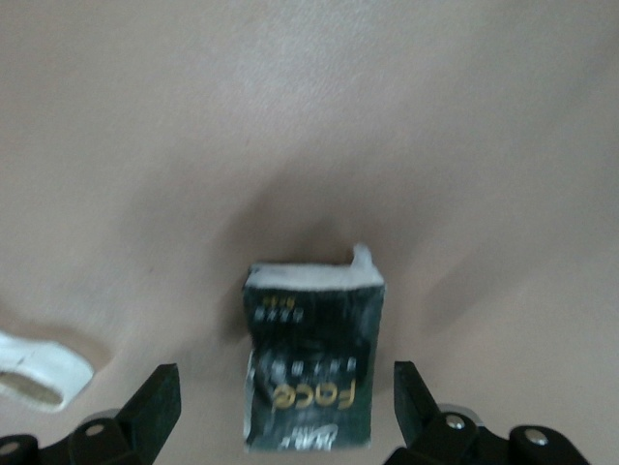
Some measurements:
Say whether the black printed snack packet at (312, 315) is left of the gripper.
No
